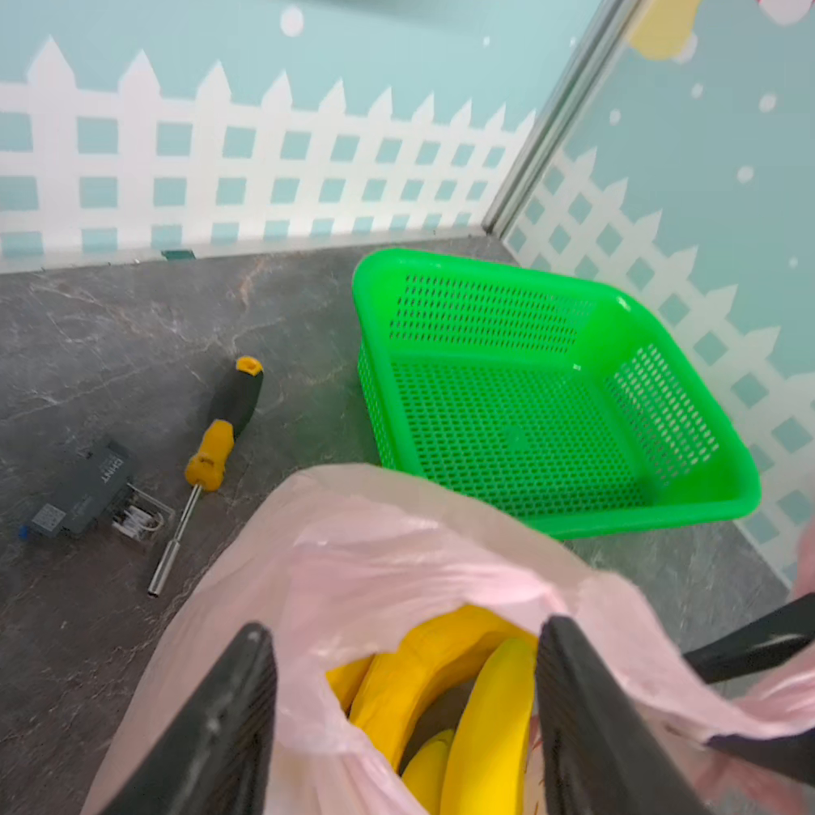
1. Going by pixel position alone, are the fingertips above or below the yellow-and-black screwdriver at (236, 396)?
In the picture, the fingertips are below the yellow-and-black screwdriver at (236, 396).
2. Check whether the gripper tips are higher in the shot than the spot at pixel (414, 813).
Yes.
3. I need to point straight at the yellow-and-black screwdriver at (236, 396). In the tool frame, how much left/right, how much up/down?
Move 128 millimetres left and 114 millimetres down.
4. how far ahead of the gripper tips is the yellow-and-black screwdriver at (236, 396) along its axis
306 millimetres in the pointing direction.
